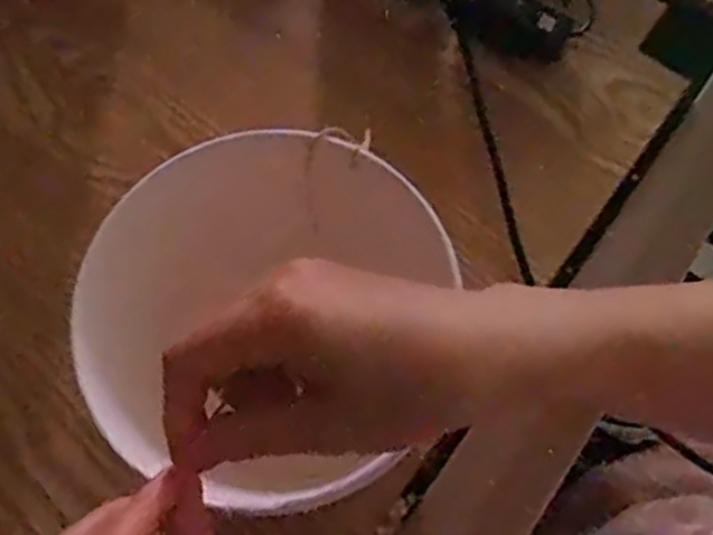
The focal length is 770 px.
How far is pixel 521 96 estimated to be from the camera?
0.502m

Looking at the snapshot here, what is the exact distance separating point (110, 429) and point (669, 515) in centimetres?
34.7

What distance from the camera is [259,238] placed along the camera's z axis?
349mm

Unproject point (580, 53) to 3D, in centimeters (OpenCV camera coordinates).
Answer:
(14.9, -14.3, 49.8)

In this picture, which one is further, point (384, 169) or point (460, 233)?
point (460, 233)

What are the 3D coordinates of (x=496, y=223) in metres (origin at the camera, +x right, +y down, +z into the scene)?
(0.086, -0.028, 0.465)

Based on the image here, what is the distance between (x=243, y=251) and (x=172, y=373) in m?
0.100

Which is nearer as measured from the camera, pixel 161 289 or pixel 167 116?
pixel 161 289

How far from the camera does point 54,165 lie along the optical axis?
0.495 meters

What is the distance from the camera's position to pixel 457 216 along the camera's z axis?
18.78 inches

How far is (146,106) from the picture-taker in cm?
50.6

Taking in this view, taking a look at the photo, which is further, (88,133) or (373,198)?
(88,133)

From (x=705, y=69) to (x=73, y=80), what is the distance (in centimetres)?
42.0

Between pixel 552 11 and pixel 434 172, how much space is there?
137 mm

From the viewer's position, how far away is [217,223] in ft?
1.135

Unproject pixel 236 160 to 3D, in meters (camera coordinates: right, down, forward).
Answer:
(-0.054, -0.049, 0.344)

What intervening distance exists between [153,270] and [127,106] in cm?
20.8

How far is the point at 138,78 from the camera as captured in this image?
51.4 cm

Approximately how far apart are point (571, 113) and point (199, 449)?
343mm

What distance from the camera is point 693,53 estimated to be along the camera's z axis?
0.497 metres

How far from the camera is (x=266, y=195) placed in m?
0.347
